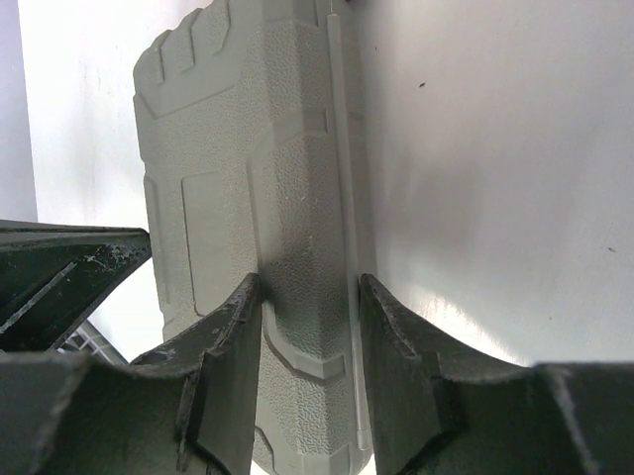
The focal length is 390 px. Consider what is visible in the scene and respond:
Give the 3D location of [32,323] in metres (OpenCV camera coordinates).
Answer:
(-0.130, 0.039, 0.172)

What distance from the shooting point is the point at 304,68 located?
4.87 inches

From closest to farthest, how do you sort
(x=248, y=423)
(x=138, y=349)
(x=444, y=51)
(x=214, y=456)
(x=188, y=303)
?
(x=214, y=456) → (x=248, y=423) → (x=444, y=51) → (x=188, y=303) → (x=138, y=349)

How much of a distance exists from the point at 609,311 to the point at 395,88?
9.5 centimetres

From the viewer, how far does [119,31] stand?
25.4 centimetres

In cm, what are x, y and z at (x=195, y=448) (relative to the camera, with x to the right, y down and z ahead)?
(-2.0, 3.4, 6.1)

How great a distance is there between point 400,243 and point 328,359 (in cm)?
4.9

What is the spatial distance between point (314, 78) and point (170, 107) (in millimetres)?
81

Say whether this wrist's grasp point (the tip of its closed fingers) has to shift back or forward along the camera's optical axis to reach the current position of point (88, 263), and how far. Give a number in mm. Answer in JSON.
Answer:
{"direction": "forward", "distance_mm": 36}

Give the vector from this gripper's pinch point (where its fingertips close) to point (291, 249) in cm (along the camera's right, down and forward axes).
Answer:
(-0.8, -1.3, -2.0)

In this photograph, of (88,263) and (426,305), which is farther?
(88,263)

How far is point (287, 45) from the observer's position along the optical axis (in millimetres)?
124

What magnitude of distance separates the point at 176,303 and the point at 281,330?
78 millimetres

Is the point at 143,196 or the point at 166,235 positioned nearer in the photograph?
the point at 166,235

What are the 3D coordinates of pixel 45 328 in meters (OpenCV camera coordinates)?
(-0.126, 0.042, 0.176)

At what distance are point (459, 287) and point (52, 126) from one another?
40.7 centimetres

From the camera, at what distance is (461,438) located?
2.11 inches

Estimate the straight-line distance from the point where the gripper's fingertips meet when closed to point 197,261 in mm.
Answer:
59

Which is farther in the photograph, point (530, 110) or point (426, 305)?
point (426, 305)

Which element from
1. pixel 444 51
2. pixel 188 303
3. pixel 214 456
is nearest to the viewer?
pixel 214 456

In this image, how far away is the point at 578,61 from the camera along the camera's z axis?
101 millimetres

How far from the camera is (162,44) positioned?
0.174m

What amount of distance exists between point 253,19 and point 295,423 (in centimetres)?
14.1

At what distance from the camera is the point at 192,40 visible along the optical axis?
158mm

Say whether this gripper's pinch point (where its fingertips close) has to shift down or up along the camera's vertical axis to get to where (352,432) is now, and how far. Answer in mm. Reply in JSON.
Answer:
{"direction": "down", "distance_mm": 52}

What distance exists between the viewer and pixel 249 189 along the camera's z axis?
0.141 meters

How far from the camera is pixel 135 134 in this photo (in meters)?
0.263
